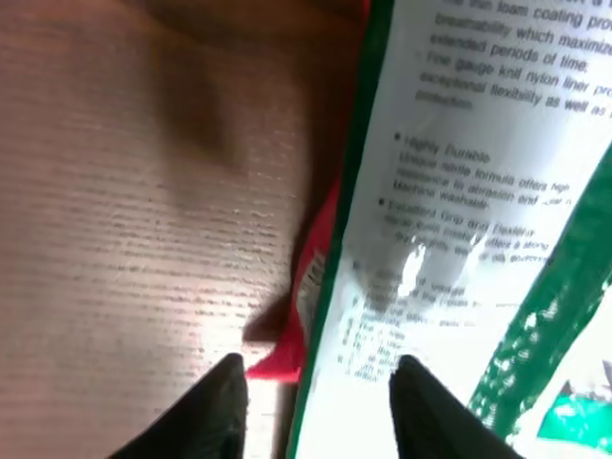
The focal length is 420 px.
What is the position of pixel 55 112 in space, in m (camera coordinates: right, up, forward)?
(-0.075, 0.035, 0.125)

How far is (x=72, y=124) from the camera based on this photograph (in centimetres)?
12.7

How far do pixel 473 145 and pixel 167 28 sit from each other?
9.4cm

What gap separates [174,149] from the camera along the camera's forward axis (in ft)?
0.440

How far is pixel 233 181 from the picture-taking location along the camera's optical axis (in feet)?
0.462

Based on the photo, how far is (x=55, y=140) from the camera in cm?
12.8

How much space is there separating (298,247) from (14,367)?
0.110 m

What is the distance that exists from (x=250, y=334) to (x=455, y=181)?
0.099 metres

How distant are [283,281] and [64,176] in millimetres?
80

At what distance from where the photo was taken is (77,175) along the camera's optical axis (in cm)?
13.2

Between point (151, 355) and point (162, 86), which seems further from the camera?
point (151, 355)

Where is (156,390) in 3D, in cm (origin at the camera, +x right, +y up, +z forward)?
(-5.8, -6.3, 16.1)

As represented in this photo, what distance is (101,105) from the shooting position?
0.126m

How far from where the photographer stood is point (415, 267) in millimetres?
110

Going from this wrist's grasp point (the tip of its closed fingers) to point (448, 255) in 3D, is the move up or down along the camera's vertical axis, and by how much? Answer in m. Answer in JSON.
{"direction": "up", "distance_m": 0.027}

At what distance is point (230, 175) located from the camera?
0.459 feet

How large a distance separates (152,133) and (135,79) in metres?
0.016

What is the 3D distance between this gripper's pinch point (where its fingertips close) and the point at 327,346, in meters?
0.032

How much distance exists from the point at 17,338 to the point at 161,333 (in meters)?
0.048

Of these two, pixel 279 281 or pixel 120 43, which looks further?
pixel 279 281

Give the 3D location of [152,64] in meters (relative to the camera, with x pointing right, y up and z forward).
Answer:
(-0.046, 0.050, 0.125)

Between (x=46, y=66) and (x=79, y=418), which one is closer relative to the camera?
(x=46, y=66)

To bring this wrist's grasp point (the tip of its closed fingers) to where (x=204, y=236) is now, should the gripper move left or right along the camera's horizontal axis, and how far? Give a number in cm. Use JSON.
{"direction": "left", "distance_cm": 3.6}

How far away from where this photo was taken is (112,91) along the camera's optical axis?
126 millimetres

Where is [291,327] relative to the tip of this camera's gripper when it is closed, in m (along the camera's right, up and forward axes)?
(-0.007, -0.003, 0.063)
